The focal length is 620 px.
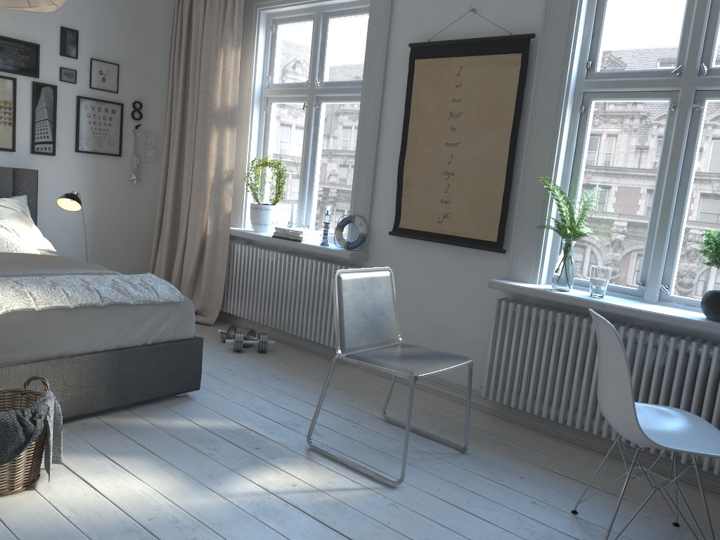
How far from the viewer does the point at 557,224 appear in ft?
10.1

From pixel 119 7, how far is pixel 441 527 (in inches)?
176

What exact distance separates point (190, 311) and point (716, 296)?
2423 millimetres

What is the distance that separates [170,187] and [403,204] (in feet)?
6.74

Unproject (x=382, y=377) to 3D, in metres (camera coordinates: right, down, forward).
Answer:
(0.14, 0.60, 3.89)

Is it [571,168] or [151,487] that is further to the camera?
[571,168]

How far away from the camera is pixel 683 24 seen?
2870mm

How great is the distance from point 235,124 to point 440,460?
2.84 m

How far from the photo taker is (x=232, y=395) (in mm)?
3320

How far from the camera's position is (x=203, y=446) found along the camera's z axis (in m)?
2.68

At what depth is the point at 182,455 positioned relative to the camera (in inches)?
101

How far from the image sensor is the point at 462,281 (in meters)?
3.58

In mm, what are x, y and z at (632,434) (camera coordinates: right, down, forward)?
(887, 497, 2030)

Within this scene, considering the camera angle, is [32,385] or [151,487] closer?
[151,487]

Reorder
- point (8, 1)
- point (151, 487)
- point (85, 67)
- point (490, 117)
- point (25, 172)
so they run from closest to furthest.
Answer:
1. point (8, 1)
2. point (151, 487)
3. point (490, 117)
4. point (25, 172)
5. point (85, 67)

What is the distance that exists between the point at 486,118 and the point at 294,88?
1671mm

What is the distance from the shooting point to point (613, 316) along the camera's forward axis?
9.98ft

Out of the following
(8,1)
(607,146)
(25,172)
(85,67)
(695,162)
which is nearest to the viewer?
(8,1)

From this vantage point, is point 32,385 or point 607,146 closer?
point 32,385

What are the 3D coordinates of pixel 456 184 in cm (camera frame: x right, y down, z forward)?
(55, -55, 352)

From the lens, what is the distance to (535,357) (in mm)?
3160

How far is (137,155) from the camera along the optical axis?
16.8 ft

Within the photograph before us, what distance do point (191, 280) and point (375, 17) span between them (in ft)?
7.53
